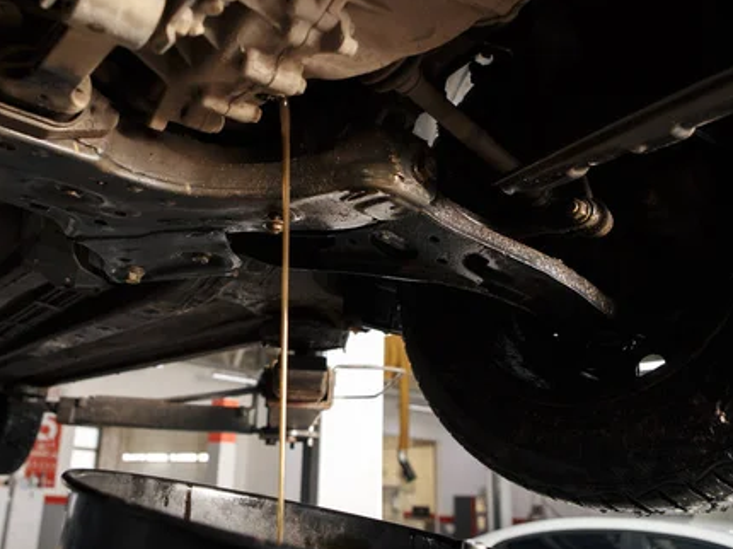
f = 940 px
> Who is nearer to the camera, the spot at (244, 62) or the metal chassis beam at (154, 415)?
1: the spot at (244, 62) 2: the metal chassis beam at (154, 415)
1
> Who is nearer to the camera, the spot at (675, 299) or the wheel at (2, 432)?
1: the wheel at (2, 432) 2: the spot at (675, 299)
2
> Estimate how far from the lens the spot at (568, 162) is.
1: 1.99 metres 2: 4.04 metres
1
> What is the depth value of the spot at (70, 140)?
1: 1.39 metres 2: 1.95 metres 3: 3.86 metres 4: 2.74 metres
2
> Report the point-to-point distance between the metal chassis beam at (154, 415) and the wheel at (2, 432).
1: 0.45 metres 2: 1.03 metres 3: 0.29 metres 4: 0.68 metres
4
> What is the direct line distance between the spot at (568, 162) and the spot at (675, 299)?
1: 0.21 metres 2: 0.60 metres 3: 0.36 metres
2
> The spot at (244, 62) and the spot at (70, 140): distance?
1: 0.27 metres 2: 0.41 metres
2
